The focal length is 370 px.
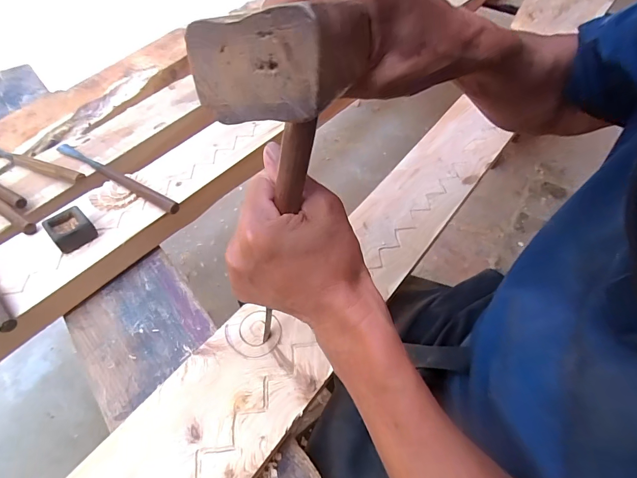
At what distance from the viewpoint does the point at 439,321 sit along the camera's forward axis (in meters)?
0.481

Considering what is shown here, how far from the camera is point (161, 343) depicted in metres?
0.422

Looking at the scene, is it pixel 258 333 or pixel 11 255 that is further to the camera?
pixel 11 255

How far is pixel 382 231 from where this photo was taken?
49.9 centimetres

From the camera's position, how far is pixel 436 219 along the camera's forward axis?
52.6cm

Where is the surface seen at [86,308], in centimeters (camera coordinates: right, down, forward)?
(-29.6, 8.9, 43.9)

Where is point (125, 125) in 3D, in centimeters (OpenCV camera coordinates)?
(-33.8, -19.8, 60.7)

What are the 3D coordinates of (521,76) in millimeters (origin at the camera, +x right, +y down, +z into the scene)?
(177, -144, 344)

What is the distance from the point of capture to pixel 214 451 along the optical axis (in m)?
0.311

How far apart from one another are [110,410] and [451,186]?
53.6 centimetres

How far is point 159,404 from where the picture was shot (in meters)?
0.327

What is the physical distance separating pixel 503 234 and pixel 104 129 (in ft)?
4.167

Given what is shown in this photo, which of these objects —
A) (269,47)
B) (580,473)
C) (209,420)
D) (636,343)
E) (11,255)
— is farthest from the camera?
(11,255)

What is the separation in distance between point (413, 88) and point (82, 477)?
0.401 metres

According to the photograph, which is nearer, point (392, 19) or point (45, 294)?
point (392, 19)

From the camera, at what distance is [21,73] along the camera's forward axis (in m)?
0.809

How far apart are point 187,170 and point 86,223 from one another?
0.171 metres

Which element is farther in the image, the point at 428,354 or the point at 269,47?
the point at 428,354

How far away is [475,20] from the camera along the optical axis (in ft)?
0.873

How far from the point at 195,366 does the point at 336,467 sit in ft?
0.589

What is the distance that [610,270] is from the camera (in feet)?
0.878

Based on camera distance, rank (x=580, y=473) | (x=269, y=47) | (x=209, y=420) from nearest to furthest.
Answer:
(x=269, y=47), (x=580, y=473), (x=209, y=420)

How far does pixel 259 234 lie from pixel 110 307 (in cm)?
33.1
